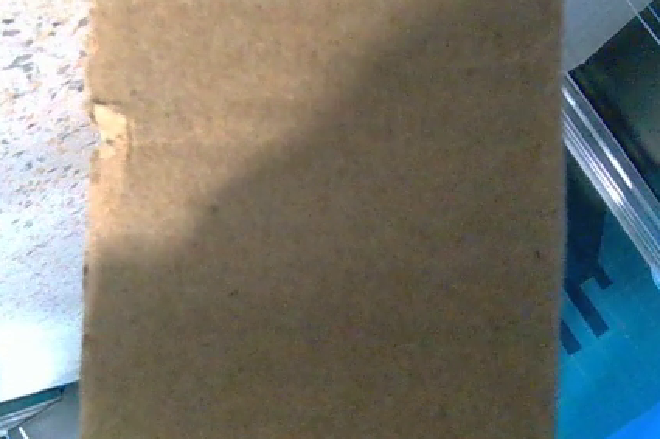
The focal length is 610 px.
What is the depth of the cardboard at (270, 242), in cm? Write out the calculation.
Real span ≈ 3.9 cm
Endpoints: (90, 236), (559, 252)
Span in the image = sqrt((559 - 90)^2 + (252 - 236)^2) = 469 px
Distance = focal length * real span / span in the image = 610 * 3.9 / 469 = 5.1 cm
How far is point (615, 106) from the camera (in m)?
0.722
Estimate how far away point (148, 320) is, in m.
0.050
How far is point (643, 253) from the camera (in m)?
0.765
